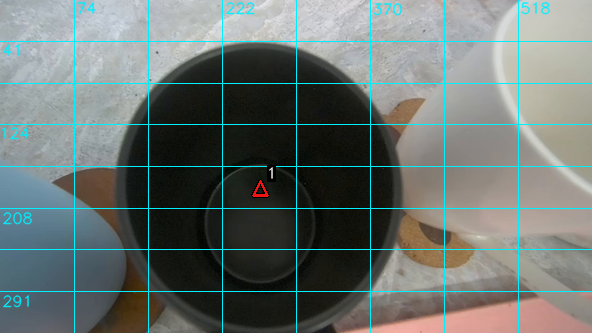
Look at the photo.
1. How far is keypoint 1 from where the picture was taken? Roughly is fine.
The z-distance from the camera to keypoint 1 is 14cm.
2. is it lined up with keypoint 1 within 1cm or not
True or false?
False
